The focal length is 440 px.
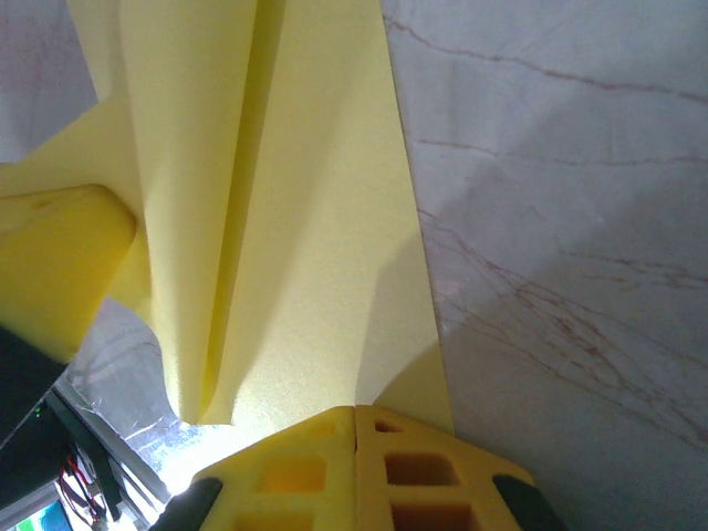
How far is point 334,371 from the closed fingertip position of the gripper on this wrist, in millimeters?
13

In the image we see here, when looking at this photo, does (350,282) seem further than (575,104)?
Yes

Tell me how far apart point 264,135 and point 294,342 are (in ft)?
0.151

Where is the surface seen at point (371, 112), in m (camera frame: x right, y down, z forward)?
(0.003, -0.024, 0.066)

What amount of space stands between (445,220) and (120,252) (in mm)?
85

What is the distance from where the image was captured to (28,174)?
0.348ft

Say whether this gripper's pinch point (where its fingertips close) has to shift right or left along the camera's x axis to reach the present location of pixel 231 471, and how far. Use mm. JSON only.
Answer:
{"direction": "left", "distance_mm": 19}

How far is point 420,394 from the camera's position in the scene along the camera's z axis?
0.258 feet

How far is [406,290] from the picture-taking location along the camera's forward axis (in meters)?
0.073

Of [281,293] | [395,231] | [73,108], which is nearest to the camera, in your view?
[395,231]

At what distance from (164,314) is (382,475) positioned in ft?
0.262

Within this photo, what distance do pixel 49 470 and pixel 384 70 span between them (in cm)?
43.0

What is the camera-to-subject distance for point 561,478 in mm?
64

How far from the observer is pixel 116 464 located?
0.296 metres

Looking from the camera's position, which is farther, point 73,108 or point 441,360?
point 73,108

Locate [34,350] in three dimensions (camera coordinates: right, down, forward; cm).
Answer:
(-6.9, 1.8, 9.5)

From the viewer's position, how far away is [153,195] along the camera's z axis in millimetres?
102

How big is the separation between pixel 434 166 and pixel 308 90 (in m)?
0.027

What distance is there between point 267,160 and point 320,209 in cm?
1.6

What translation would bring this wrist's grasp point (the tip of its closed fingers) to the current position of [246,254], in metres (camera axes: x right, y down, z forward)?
(-0.026, -0.038, 0.010)

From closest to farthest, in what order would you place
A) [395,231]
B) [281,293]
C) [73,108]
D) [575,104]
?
[575,104]
[395,231]
[281,293]
[73,108]

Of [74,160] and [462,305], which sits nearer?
[462,305]

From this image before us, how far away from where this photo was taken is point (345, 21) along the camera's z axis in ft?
0.211

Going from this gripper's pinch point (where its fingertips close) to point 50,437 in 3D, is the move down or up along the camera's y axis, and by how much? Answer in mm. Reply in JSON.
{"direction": "down", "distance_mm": 105}

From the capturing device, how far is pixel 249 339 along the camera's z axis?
11.4cm

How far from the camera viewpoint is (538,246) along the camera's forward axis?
5.6cm

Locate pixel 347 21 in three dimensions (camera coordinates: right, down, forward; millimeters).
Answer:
(0, -36, 64)
